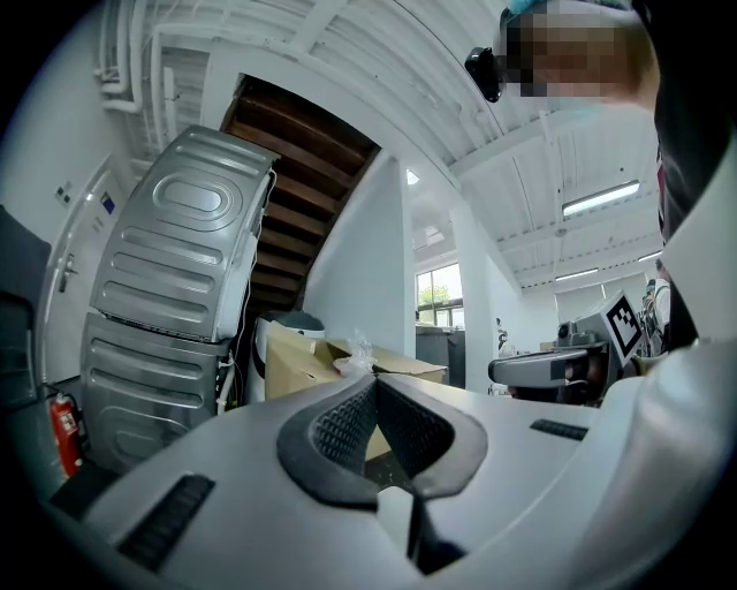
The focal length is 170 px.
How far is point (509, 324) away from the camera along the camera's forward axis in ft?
16.913

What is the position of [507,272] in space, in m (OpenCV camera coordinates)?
(3.064, -0.448, 3.309)

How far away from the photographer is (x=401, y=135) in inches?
41.86

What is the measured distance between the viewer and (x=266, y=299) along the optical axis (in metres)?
2.057

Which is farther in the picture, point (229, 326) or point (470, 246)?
point (470, 246)

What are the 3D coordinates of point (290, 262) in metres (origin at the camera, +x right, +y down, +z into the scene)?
(-0.933, -0.355, 1.913)

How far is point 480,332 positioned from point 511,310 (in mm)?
5638

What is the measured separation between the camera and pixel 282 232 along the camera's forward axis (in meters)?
1.665

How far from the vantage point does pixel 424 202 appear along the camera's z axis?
9.242ft

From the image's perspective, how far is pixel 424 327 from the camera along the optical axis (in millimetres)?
1211

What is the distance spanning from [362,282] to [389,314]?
0.405m

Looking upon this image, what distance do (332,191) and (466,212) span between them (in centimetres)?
140.9

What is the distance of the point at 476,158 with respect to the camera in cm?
128.3

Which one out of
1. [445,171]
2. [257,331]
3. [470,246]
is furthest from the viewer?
[470,246]

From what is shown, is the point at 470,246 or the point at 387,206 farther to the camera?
the point at 470,246

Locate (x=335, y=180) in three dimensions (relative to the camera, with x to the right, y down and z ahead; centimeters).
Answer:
(-31.6, -101.6, 140.1)

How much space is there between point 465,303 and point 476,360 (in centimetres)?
51.5

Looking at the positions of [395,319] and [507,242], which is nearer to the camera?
[395,319]

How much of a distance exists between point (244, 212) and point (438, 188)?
1709 millimetres

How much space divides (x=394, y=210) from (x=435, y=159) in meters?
0.699

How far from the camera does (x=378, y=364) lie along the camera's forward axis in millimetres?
600

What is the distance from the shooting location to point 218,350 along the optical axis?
423 mm

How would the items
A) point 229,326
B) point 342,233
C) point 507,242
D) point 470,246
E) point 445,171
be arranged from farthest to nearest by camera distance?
point 507,242
point 342,233
point 470,246
point 445,171
point 229,326
